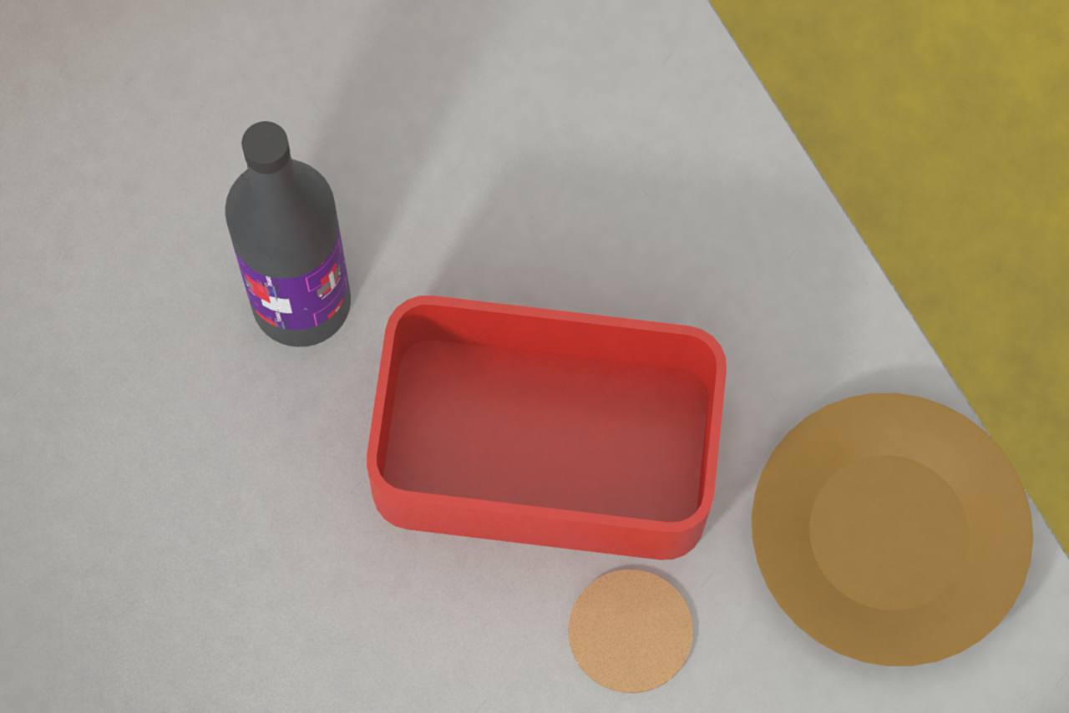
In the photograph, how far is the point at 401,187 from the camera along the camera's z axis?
1.872 metres

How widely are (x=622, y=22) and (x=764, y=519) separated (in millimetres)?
423

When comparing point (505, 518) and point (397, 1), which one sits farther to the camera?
point (397, 1)

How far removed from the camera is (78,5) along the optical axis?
191.7 centimetres

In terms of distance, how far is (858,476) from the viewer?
1.799 m

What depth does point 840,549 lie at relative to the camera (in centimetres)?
178.2

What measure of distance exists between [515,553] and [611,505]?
0.080m

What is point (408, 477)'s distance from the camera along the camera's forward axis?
70.68 inches

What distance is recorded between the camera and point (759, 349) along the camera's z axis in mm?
1834

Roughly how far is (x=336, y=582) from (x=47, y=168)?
402 millimetres

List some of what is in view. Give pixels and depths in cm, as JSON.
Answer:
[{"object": "bin", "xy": [546, 427], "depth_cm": 180.9}, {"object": "plate", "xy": [892, 529], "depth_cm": 178.7}]

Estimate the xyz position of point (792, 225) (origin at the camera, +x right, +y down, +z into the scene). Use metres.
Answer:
(0.199, -0.101, 1.866)

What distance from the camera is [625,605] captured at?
1766mm

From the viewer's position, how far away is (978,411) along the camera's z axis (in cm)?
255.3

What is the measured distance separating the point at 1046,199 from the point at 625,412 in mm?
976

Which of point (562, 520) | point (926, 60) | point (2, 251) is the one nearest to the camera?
point (562, 520)

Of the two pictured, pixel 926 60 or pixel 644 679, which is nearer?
pixel 644 679

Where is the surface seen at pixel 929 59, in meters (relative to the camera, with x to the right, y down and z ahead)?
(0.439, -0.330, 2.681)
